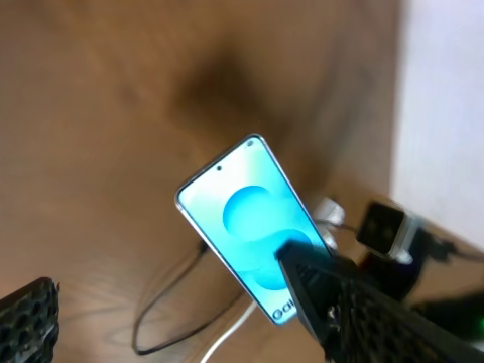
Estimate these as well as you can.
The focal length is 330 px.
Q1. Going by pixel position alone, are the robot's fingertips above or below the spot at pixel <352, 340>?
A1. above

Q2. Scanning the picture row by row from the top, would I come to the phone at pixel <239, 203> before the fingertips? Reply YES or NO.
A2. YES

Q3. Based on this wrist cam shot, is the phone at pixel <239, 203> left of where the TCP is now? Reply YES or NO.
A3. NO

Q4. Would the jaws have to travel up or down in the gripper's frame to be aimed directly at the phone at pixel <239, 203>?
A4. down

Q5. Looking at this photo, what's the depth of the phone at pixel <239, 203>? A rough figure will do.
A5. roughly 0.22 m

